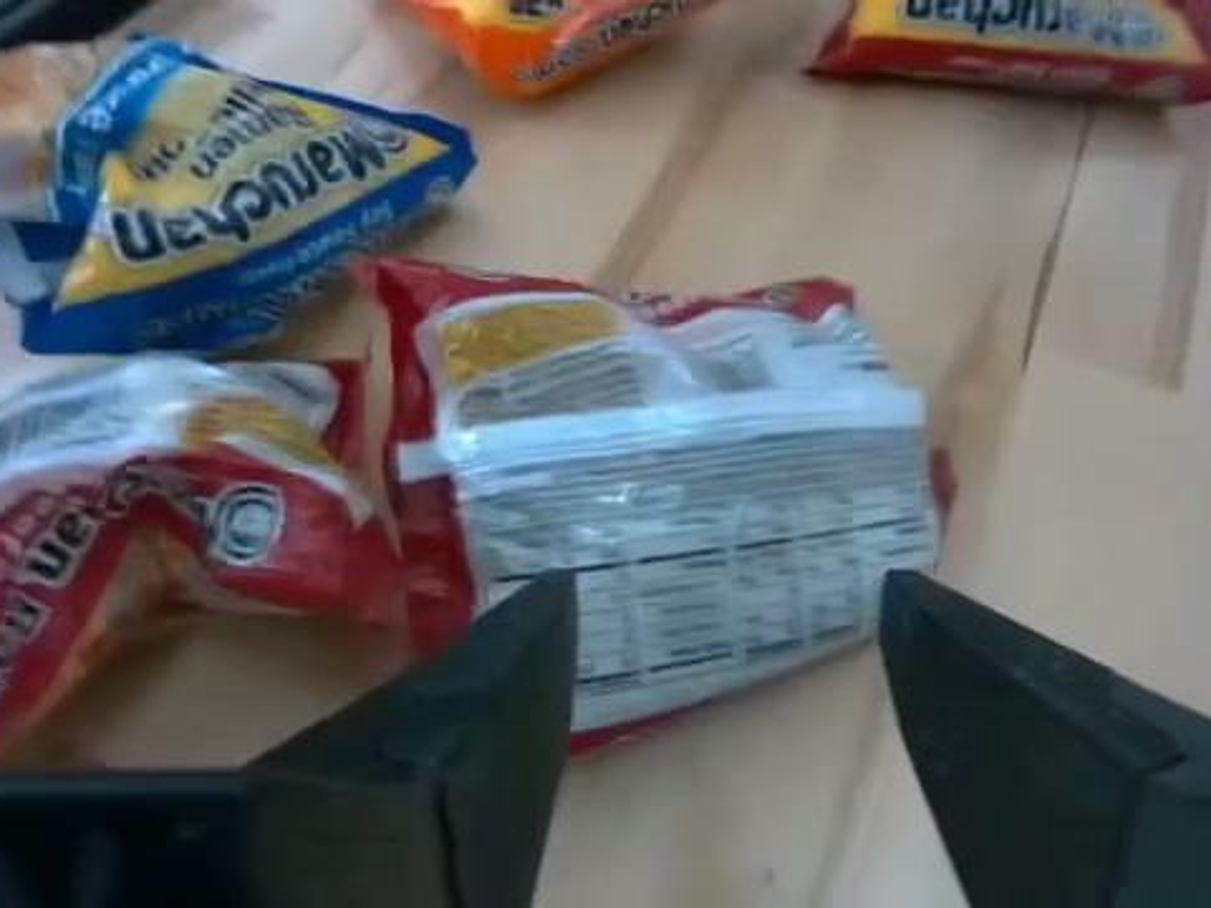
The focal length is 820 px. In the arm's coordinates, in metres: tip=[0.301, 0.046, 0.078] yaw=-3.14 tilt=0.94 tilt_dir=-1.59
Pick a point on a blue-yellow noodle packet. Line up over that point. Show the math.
Blue-yellow noodle packet: at (155, 187)
Where the gripper would land: (694, 760)
Offset right in the image ≈ -0.128 m
Offset up in the image ≈ 0.114 m
Image right, in the arm's axes = (cos(yaw), sin(yaw)) = (cos(-3.14), sin(-3.14)) = (-1.000, -0.002)
Image up, in the arm's axes = (-sin(yaw), cos(yaw)) = (0.002, -1.000)
Move = offset right × image right + offset up × image up = -0.128 × (-1.000, -0.002) + 0.114 × (0.002, -1.000) = (0.128, -0.114) m
New position = tip + move = (0.301, 0.046) + (0.128, -0.114) = (0.429, -0.068) m
Distance to move = √(0.128² + (-0.114)²) = 0.171 m
Lined up before the move (within 0.02 m)? 0.171 ≥ 0.02, so no
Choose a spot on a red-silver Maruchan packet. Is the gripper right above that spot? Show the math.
Red-silver Maruchan packet: at (654, 442)
Where the gripper would land: (694, 760)
Offset right in the image ≈ -0.010 m
Offset up in the image ≈ 0.050 m
Image right, in the arm's axes = (cos(yaw), sin(yaw)) = (cos(-3.14), sin(-3.14)) = (-1.000, -0.002)
Image up, in the arm's axes = (-sin(yaw), cos(yaw)) = (0.002, -1.000)
Move = offset right × image right + offset up × image up = -0.010 × (-1.000, -0.002) + 0.050 × (0.002, -1.000) = (0.010, -0.050) m
New position = tip + move = (0.301, 0.046) + (0.010, -0.050) = (0.311, -0.004) m
Distance to move = √(0.010² + (-0.050)²) = 0.051 m
Lined up (within 0.02 m)? 0.051 ≥ 0.02, so no
